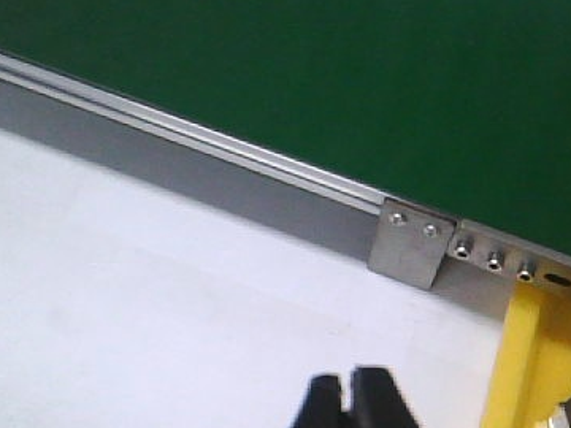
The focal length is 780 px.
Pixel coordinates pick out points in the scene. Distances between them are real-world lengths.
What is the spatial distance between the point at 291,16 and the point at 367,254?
0.12 meters

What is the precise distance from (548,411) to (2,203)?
11.25 inches

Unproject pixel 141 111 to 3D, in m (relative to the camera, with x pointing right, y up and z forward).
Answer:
(-0.064, 0.046, 0.358)

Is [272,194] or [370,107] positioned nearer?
[370,107]

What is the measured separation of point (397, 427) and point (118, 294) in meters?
0.30

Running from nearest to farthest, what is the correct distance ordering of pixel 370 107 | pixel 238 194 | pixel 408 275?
pixel 370 107 → pixel 408 275 → pixel 238 194

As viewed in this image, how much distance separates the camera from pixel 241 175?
419 millimetres

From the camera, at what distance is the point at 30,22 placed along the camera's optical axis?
1.231 feet

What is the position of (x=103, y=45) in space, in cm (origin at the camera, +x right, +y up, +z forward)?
(-8.3, 7.8, 36.9)

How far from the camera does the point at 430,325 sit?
0.38 meters

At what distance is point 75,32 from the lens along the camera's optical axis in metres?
0.37

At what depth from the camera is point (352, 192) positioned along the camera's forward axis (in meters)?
0.34

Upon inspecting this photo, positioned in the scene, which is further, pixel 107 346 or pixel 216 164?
pixel 216 164

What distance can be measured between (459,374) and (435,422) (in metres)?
0.03

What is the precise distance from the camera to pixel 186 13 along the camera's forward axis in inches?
14.99

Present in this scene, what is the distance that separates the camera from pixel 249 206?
409 mm

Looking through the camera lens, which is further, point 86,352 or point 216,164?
point 216,164

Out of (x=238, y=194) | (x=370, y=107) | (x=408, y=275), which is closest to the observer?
(x=370, y=107)

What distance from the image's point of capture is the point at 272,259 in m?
0.40

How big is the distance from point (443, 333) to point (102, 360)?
0.529 ft

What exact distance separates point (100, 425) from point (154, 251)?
0.288 feet

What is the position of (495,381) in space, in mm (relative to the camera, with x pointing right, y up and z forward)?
(92, -73, 335)

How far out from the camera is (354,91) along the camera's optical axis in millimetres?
360
